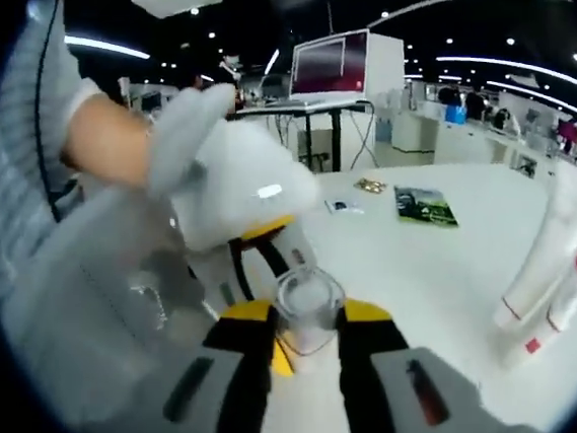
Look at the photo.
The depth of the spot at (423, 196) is 39.4 centimeters.
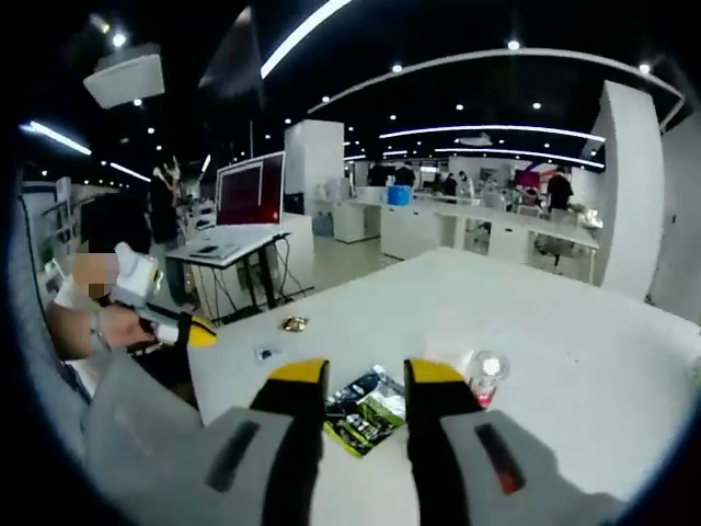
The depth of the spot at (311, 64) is 227.3 centimeters.
